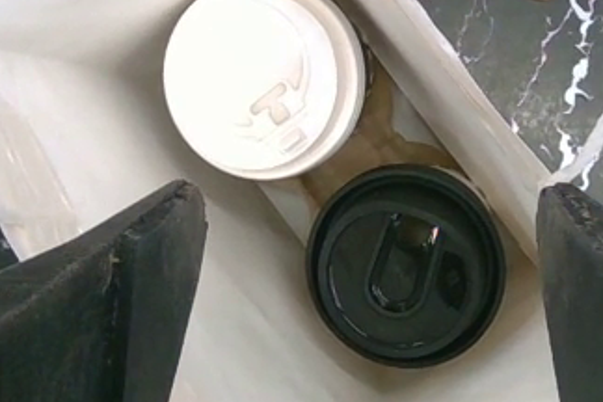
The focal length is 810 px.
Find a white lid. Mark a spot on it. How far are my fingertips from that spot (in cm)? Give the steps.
Where the fingertips would meet: pixel (364, 198), depth ≈ 14.9 cm
White lid: pixel (261, 77), depth ≈ 34.3 cm
Ahead = object depth − fingertip depth = 34.3 − 14.9 = 19.4 cm
Right of the fingertips ≈ -5.4 cm
Down from the fingertips ≈ -2.9 cm
Total distance = √(ahead² + right² + down²) = √(19.4² + (-5.4)² + (-2.9)²) = 20.3 cm
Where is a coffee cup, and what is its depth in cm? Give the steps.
Pixel: (406, 265)
Edges: (405, 164), (405, 367)
Size in the image = 367 − 164 = 203 px
True size ≈ 8.7 cm
Depth = focal length × true size ÷ size in the image = 810 × 8.7 ÷ 203 = 34.7 cm
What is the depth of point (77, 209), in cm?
26.8
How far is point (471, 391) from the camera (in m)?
0.307
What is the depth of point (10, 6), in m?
0.245
